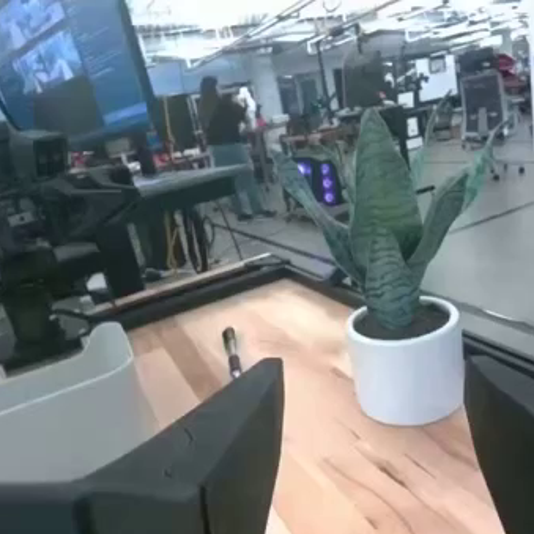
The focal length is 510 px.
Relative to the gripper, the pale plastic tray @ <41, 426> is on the left.
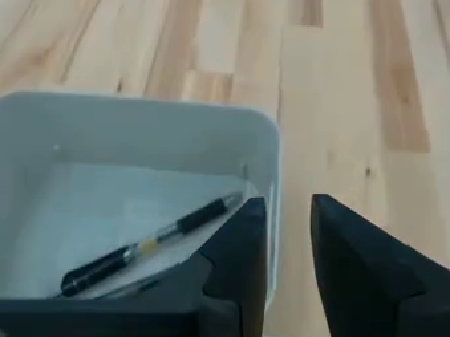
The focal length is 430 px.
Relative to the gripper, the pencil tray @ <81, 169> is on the left.
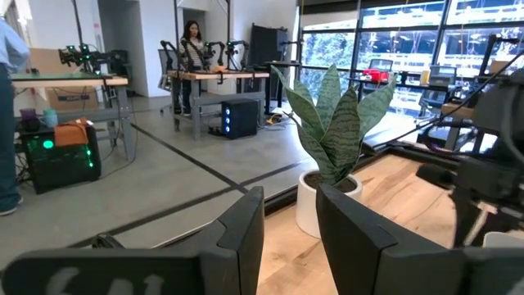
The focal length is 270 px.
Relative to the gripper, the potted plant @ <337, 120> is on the right.
